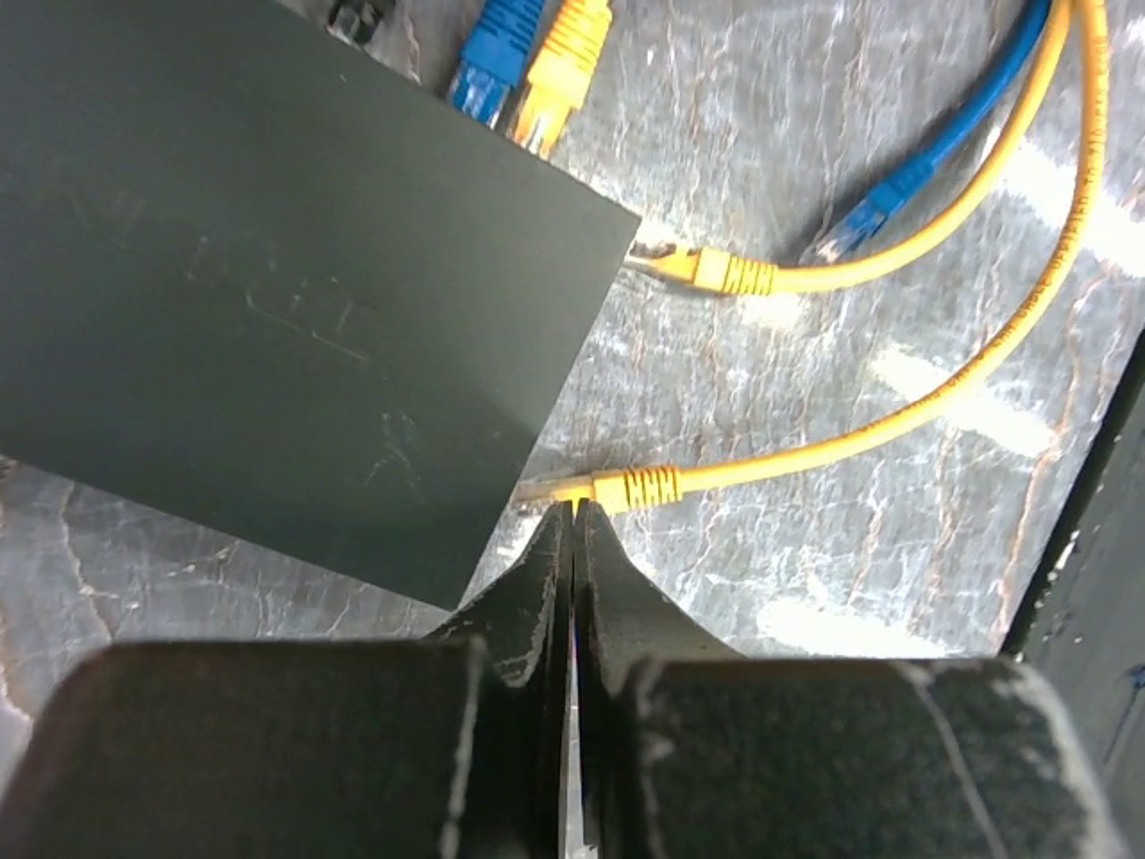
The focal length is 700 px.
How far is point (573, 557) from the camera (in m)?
0.116
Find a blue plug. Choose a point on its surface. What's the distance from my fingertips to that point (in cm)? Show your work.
Where the fingertips would meet: pixel (574, 519), depth ~ 14.9 cm
Blue plug: pixel (492, 54), depth ~ 15.0 cm
Ahead = object depth - fingertip depth = 15.0 - 14.9 = 0.1 cm
Right of the fingertips ~ -1.8 cm
Down from the fingertips ~ -10.0 cm
Straight-line distance = sqrt(ahead**2 + right**2 + down**2) = sqrt(0.1**2 + (-1.8)**2 + (-10.0)**2) = 10.2 cm
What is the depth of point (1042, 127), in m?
0.215
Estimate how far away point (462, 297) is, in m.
0.149
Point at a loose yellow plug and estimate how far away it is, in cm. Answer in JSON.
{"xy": [618, 485], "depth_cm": 17.7}
